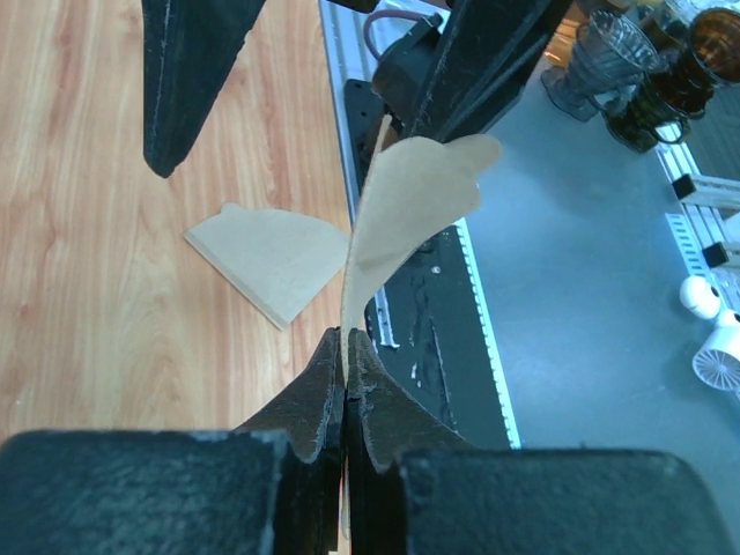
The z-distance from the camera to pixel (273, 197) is 0.459 m.
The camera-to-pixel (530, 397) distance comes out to 0.475 m.
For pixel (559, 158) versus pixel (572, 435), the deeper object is pixel (559, 158).
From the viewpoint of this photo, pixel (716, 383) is 0.567 m away.
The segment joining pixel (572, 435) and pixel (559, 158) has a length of 0.352 m.
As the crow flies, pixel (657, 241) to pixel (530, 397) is 0.330 m.
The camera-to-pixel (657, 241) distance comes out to 0.660 m.
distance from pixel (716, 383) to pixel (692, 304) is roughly 0.095 m
